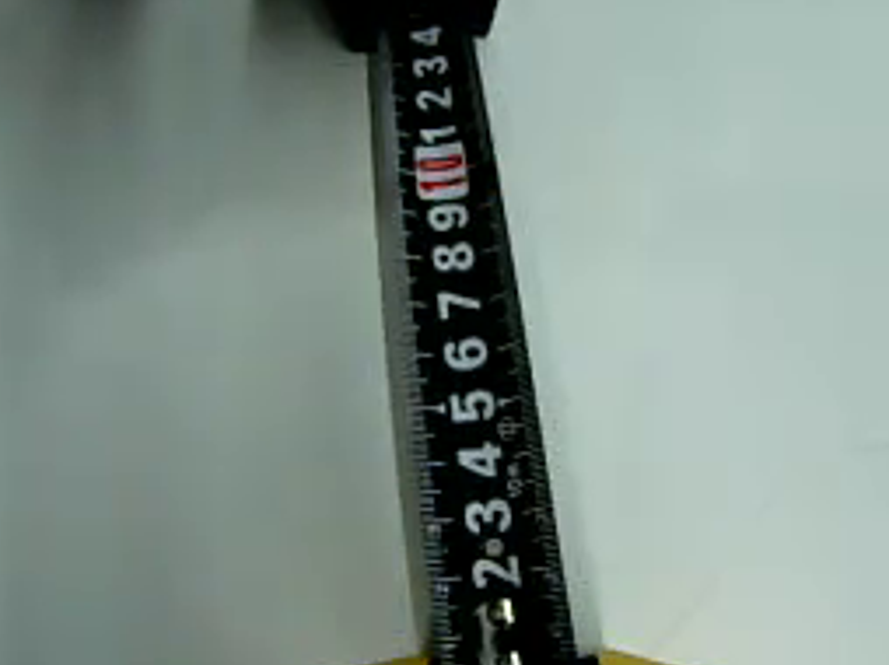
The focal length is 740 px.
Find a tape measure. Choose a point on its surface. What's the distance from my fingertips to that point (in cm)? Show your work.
Where the fingertips would meet: at (533, 627), depth ≈ 12.5 cm
Tape measure: at (498, 624), depth ≈ 10.8 cm
Forward = object depth − fingertip depth = 10.8 − 12.5 = -1.7 cm
Right of the fingertips ≈ -0.6 cm
Down from the fingertips ≈ -0.9 cm
Total distance = √(forward² + right² + down²) = √((-1.7)² + (-0.6)² + (-0.9)²) = 2.0 cm
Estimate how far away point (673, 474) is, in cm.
14.0
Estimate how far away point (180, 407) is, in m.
0.147
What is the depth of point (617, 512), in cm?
13.8
